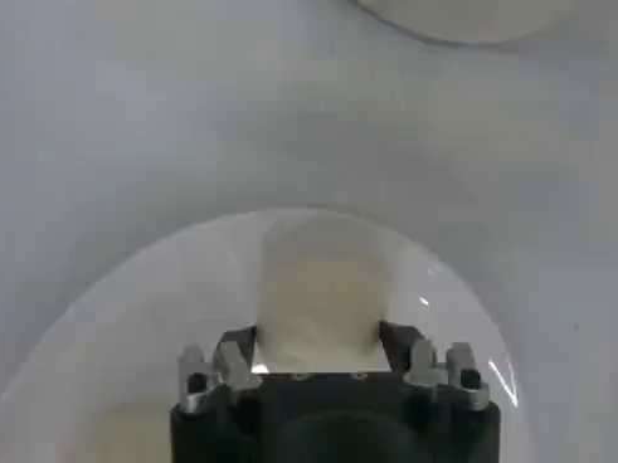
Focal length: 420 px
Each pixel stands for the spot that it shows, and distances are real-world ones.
Distance between point [14, 113] and point [590, 186] please
=> 14.6 inches
When you look at this picture and think about how far things are from the camera, which would you say is nearer, point [590, 186] or point [22, 271]?
=> point [22, 271]
Range to point [98, 204]?
=> 8.9 inches
What depth does the camera see point [298, 67] at?
=> 10.2 inches
In the actual world, point [22, 271] is how far from point [98, 204]?
=> 2.0 inches
Checking: how far is point [251, 167] from my camera right now?
=> 9.8 inches
distance camera point [241, 74]
=> 9.9 inches
If I'm looking through this camera, how far away is point [14, 113]?
=> 8.6 inches
